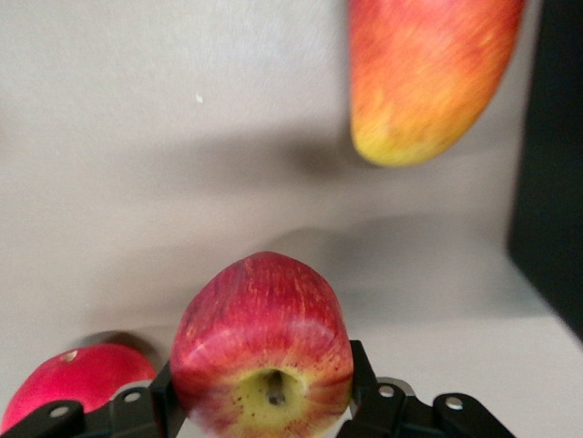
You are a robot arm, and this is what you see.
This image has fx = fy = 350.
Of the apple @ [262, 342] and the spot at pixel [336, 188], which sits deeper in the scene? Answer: The spot at pixel [336, 188] sits farther back.
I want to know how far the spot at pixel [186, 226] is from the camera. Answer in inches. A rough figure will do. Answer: Around 8 inches.
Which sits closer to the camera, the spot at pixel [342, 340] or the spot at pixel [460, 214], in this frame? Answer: The spot at pixel [342, 340] is closest.
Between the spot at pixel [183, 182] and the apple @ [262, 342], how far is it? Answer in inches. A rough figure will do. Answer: Just about 4 inches.
